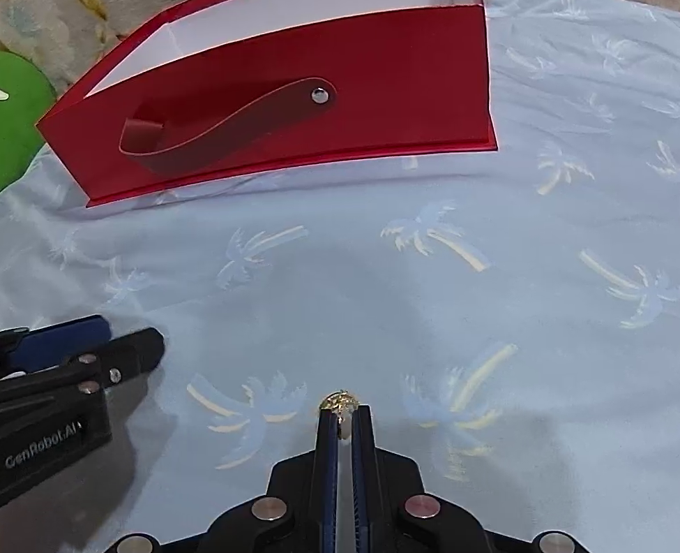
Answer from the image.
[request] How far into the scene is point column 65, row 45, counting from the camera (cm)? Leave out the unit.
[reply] 47.3
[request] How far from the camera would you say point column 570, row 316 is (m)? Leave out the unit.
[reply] 0.152
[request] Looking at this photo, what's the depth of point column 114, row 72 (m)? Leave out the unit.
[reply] 0.346
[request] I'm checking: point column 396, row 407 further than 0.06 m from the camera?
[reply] yep
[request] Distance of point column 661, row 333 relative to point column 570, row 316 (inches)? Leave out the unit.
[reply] 1.6
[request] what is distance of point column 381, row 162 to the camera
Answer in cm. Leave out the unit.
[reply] 25.4
